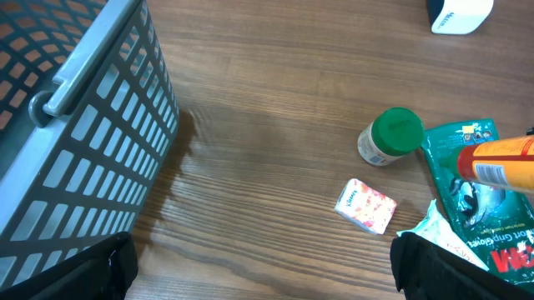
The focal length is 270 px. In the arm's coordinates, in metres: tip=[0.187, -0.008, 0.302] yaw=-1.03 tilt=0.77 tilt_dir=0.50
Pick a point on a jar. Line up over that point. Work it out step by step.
Jar: at (390, 138)
Where the gripper would land: (258, 240)
Offset right in the picture ~ 0.177 m
Offset up in the picture ~ 0.134 m
Picture right, in the arm's axes = (cos(yaw), sin(yaw)) = (cos(-1.03), sin(-1.03)) = (0.515, -0.857)
Picture up, in the arm's axes = (-sin(yaw), cos(yaw)) = (0.857, 0.515)
Move = offset right * picture right + offset up * picture up = 0.177 * (0.515, -0.857) + 0.134 * (0.857, 0.515) = (0.206, -0.083) m
New position = tip + move = (0.187, -0.008) + (0.206, -0.083) = (0.393, -0.091) m
Distance to move = sqrt(0.206**2 + (-0.083)**2) = 0.222 m
Lined up already (within 0.02 m)? 0.222 >= 0.02, so no
